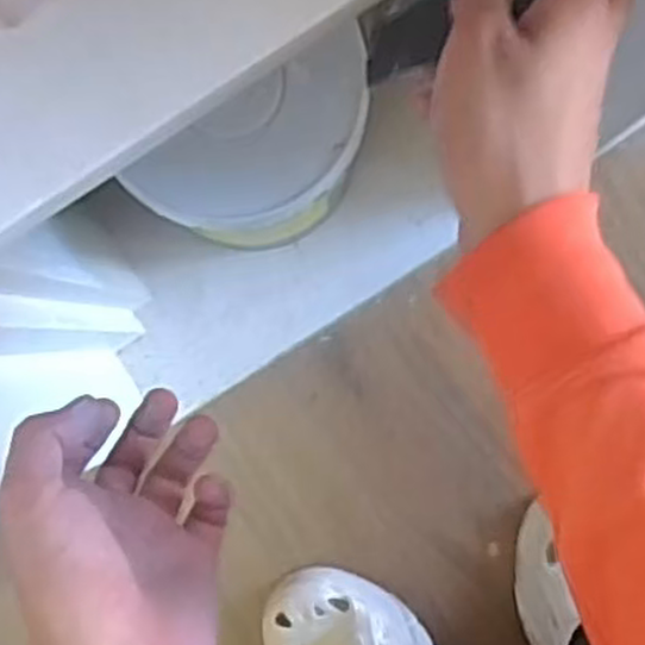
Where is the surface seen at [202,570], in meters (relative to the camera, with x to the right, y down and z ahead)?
(-0.045, 0.093, 0.344)

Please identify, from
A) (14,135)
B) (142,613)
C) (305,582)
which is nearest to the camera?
(142,613)

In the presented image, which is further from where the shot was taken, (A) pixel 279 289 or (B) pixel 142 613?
(A) pixel 279 289

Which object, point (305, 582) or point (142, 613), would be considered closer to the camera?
point (142, 613)

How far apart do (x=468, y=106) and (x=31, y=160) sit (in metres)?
0.146

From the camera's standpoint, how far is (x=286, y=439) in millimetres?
792

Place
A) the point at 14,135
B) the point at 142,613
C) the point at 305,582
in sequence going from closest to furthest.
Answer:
the point at 142,613
the point at 14,135
the point at 305,582

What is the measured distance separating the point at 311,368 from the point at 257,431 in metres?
0.071

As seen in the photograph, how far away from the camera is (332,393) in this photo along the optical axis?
0.790m

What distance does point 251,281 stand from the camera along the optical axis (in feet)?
2.509

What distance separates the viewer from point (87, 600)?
27.5cm

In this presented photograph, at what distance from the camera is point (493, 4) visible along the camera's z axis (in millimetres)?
307

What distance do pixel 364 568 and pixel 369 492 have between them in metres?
0.064

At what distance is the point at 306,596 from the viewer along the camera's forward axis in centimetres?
74.1

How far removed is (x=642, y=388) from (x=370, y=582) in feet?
1.763

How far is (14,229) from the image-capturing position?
324 mm

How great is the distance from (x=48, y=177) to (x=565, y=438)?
0.191 metres

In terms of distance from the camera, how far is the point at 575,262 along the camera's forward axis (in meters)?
0.282

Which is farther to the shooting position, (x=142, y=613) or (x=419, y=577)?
(x=419, y=577)

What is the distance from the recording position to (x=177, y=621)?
0.975ft

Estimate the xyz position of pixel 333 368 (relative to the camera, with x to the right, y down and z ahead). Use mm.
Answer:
(9, 40, 787)

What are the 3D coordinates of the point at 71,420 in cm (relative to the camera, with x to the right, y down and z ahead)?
(-8.9, 3.5, 33.1)

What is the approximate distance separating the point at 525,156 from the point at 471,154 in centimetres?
1.6
